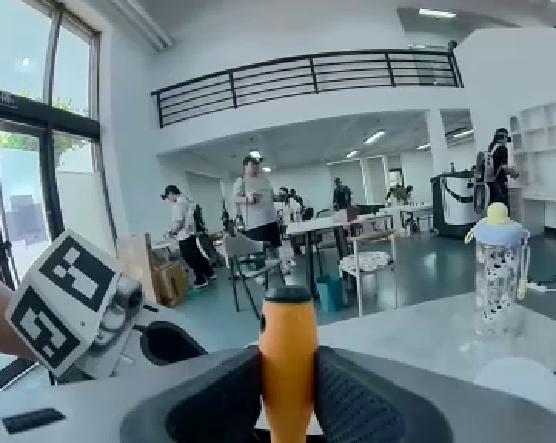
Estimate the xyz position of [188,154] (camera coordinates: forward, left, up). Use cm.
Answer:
(545.2, 218.7, 165.1)

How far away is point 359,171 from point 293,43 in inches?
160.56

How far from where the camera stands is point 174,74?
4.11 meters

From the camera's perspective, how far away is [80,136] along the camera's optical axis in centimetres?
267.2

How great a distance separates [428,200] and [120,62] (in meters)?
8.44

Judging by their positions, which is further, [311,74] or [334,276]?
[311,74]

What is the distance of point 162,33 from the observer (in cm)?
369.5

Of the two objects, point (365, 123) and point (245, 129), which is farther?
point (365, 123)

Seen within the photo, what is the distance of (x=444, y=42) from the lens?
200.26 inches

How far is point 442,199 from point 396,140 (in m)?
3.26

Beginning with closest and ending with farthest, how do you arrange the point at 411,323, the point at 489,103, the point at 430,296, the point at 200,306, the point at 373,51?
the point at 411,323 → the point at 430,296 → the point at 200,306 → the point at 489,103 → the point at 373,51

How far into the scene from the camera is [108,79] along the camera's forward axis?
2921 mm

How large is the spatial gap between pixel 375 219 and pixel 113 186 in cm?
448.2

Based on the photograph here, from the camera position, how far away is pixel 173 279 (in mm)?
2927

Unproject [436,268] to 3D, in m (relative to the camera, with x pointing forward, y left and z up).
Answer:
(2.419, -1.903, -0.548)

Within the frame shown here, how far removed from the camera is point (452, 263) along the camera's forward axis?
2.43 m

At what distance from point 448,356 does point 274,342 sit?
40.3 cm

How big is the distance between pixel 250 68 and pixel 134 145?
8.267 ft

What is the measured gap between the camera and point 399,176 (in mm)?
6628

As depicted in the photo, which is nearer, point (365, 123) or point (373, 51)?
point (373, 51)

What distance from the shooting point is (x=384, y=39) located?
380.6 cm

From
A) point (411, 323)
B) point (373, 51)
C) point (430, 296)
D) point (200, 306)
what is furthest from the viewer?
point (373, 51)

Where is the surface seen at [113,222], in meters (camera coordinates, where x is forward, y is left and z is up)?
(3.152, 2.508, 0.014)
